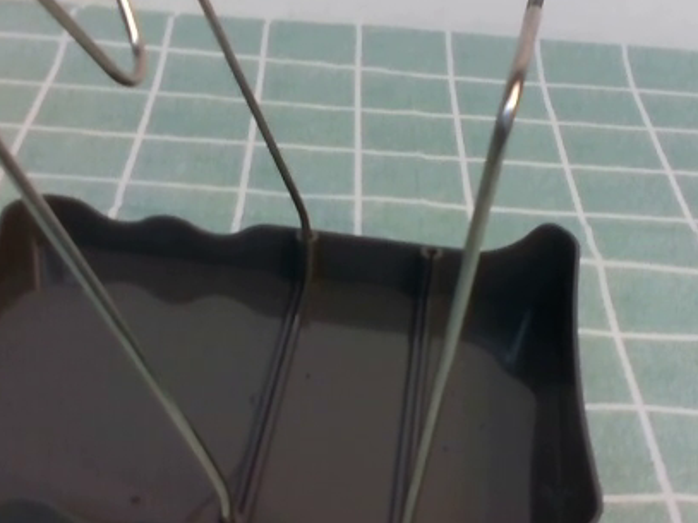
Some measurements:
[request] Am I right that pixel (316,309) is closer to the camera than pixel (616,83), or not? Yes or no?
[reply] yes
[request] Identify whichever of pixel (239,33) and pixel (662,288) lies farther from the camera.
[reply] pixel (239,33)
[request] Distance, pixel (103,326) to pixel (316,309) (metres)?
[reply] 0.087 meters
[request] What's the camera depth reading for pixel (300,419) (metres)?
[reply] 0.393 meters
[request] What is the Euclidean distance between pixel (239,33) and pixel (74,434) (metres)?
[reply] 0.336 meters
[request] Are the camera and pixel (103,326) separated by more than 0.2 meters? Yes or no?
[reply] yes
